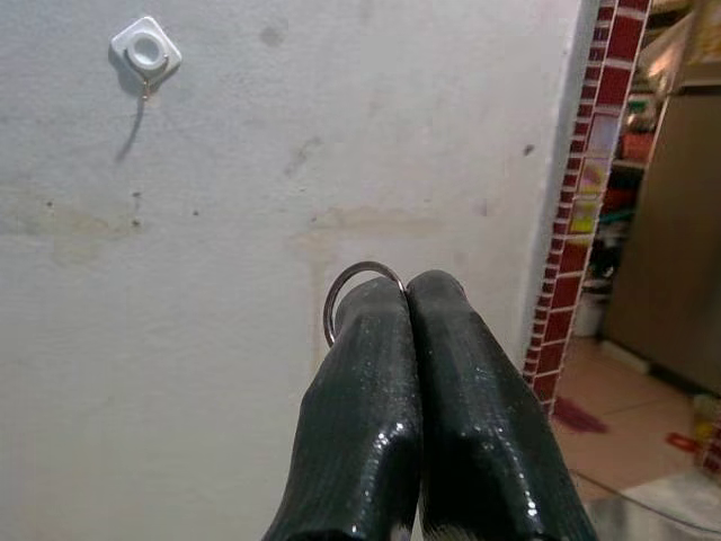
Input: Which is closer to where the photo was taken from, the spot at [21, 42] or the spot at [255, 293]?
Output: spot at [21, 42]
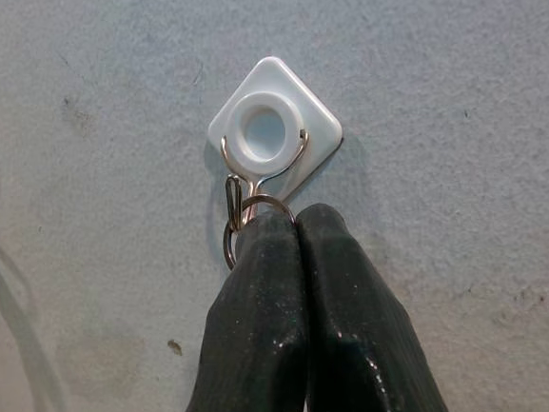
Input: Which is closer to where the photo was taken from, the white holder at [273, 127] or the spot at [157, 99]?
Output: white holder at [273, 127]
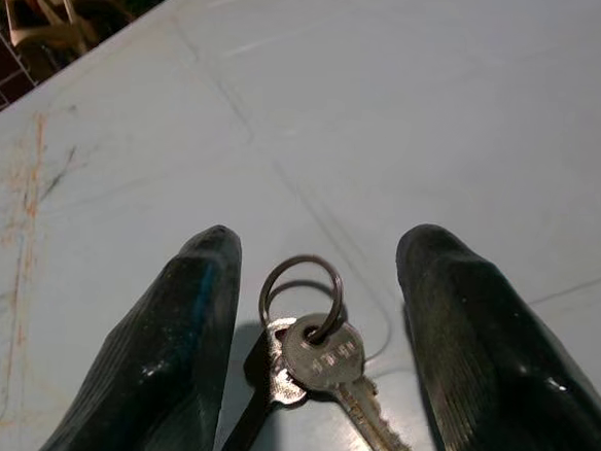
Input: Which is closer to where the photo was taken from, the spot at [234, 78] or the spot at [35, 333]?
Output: spot at [35, 333]
